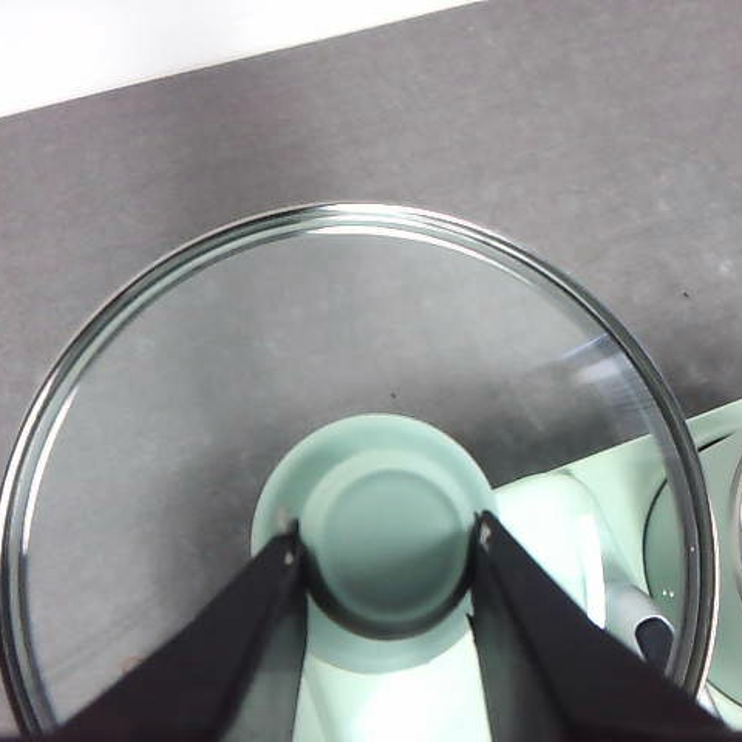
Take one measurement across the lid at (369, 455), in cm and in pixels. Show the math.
Actual size: about 15.4 cm
Edge pixels: (5, 478), (688, 436)
Size in pixels = sqrt((688 - 5)^2 + (478 - 436)^2) = 684 px
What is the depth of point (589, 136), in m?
0.540
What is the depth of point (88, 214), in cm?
48.3
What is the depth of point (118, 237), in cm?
47.9
